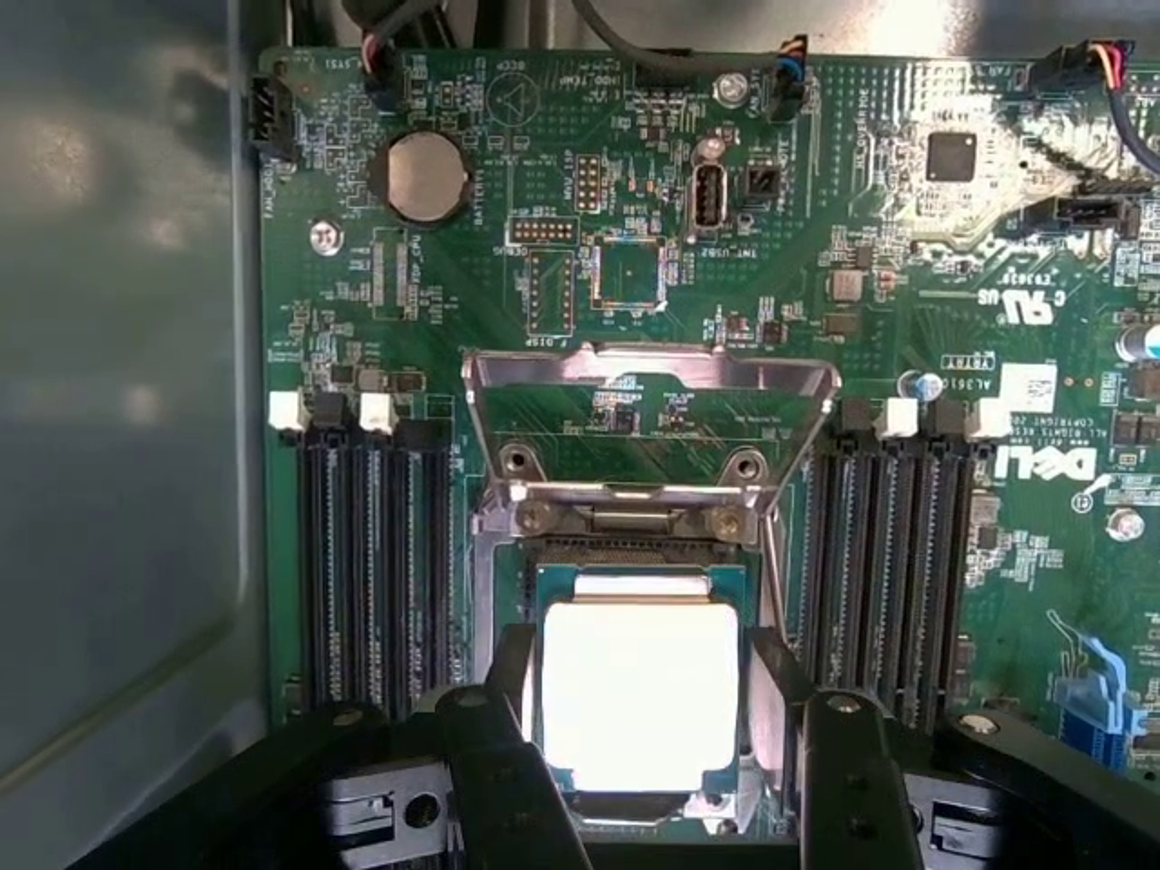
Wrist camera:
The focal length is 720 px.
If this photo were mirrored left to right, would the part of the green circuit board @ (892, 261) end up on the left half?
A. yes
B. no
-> A
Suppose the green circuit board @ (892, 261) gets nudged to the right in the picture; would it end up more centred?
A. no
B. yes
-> A
